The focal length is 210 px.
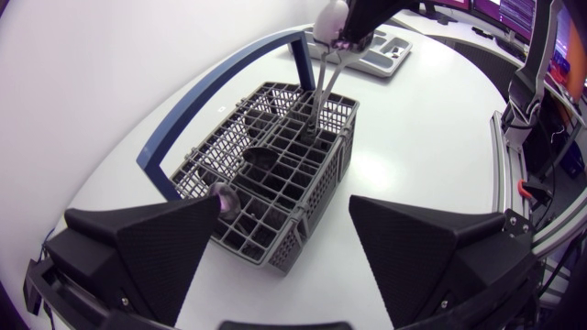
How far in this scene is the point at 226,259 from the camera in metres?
0.257

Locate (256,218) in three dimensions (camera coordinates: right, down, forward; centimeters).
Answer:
(-2.5, 6.0, 17.2)

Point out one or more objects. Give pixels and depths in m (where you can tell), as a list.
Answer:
- grey cutlery basket (276,174): 0.200 m
- thin metal utensil (319,97)

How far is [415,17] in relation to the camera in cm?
86.9

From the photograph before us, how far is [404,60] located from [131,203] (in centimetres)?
81.5

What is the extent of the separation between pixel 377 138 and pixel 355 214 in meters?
0.285

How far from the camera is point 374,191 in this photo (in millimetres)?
289

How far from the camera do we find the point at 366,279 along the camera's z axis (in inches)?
8.29

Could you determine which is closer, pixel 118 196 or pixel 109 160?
pixel 118 196

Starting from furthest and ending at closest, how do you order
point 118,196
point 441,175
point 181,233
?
1. point 118,196
2. point 441,175
3. point 181,233

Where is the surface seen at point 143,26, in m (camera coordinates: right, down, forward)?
(-0.421, -0.368, 0.431)

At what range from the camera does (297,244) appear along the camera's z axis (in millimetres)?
215

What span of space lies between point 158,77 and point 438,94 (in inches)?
32.03

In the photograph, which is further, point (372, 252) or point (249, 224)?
point (249, 224)

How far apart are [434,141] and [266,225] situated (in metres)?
0.347

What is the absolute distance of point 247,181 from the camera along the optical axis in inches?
7.66

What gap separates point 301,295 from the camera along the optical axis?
0.698 feet

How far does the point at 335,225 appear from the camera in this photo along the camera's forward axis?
0.268 meters
